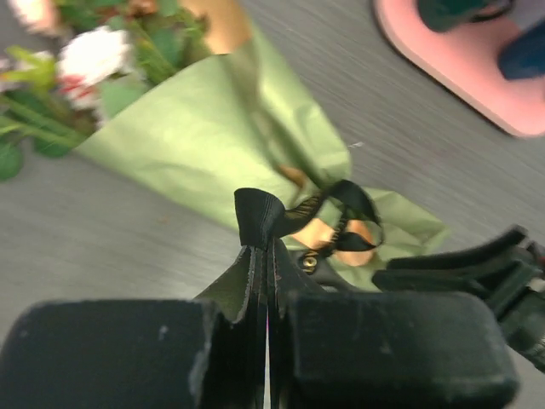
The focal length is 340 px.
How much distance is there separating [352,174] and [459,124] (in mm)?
233

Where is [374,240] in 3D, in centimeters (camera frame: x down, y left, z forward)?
(3.7, -11.0, 36.4)

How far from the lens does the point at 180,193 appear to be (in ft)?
1.069

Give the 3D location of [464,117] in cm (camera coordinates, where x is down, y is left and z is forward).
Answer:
(-14.7, -31.5, 54.6)

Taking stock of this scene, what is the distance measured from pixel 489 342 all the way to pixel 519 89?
0.699 m

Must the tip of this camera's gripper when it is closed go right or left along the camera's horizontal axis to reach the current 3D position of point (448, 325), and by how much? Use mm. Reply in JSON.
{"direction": "right", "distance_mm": 21}

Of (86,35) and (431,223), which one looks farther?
(431,223)

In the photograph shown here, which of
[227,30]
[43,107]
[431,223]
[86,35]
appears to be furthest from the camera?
[431,223]

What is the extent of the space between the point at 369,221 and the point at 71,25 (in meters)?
0.355

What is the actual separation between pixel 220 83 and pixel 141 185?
0.134 meters

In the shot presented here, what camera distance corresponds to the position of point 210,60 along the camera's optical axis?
12.56 inches

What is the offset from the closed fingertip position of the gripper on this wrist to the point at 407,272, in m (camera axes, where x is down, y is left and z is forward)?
(0.039, -0.120, 0.141)

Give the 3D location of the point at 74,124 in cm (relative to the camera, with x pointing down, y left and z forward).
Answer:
(-7.6, 18.5, 30.7)

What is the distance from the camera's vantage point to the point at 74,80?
0.268m

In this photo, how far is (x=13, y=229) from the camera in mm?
306

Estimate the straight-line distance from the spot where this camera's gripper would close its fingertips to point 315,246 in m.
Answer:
0.221

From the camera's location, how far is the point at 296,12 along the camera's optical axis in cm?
45.1

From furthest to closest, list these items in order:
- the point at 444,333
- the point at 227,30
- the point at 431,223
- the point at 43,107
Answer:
the point at 431,223 → the point at 227,30 → the point at 43,107 → the point at 444,333

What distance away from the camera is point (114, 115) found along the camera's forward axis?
11.07 inches

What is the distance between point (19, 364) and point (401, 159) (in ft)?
1.665

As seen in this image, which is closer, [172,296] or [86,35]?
[86,35]

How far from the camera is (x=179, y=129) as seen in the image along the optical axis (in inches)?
11.69

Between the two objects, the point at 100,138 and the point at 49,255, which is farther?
the point at 49,255

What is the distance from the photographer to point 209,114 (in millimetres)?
307

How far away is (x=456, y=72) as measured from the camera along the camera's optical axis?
51.4 centimetres

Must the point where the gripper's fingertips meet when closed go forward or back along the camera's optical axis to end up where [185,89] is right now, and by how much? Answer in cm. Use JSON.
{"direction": "forward", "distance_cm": 15.0}

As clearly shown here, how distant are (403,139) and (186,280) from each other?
362 millimetres
